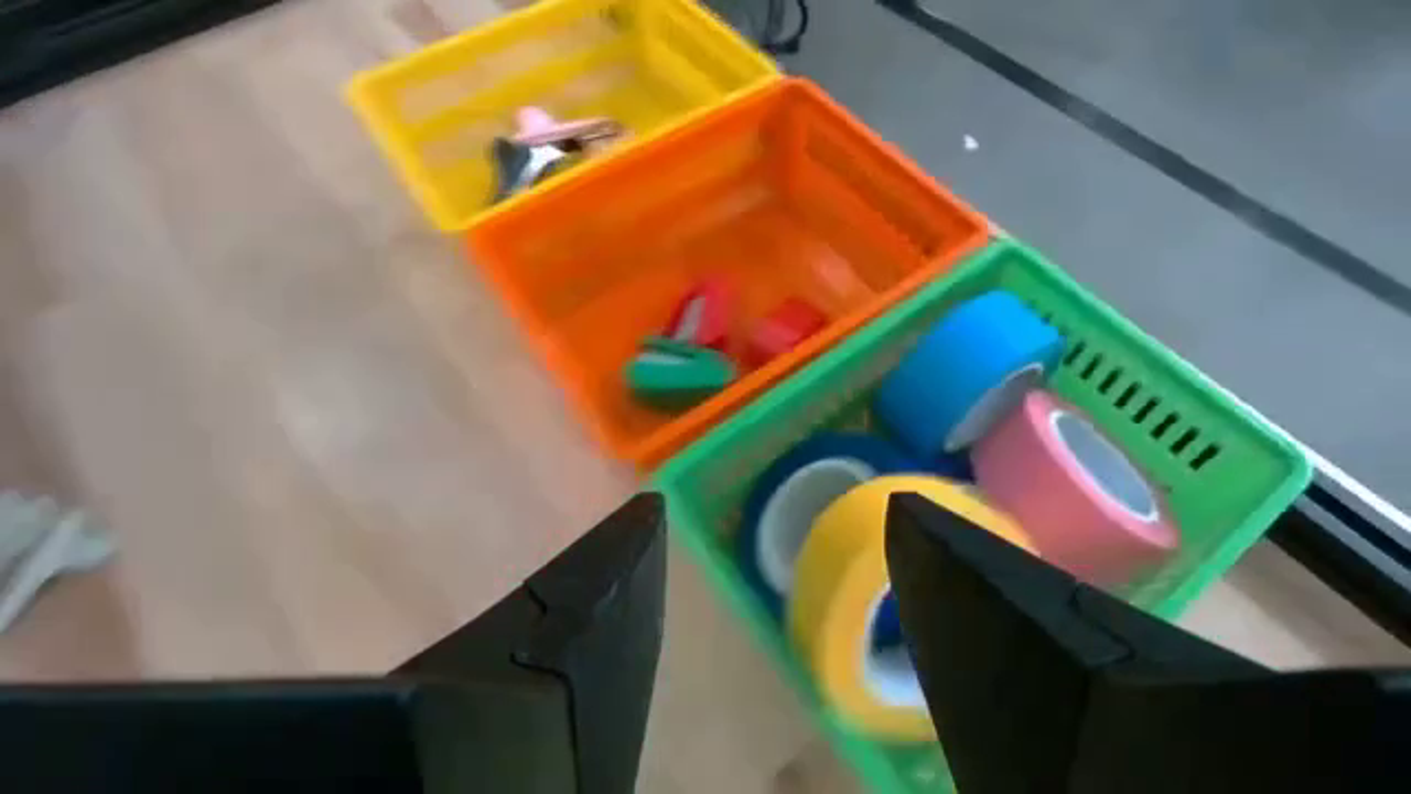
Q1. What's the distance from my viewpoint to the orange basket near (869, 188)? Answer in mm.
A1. Roughly 279 mm.

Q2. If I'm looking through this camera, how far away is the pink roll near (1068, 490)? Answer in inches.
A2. Roughly 7.8 in.

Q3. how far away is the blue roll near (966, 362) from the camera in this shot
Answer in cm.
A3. Roughly 21.4 cm.

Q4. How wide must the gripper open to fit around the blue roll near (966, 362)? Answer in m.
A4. Roughly 0.035 m.

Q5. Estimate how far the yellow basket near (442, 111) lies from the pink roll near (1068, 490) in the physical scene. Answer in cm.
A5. Roughly 30.2 cm.

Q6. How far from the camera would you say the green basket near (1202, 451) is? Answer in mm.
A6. Roughly 209 mm.

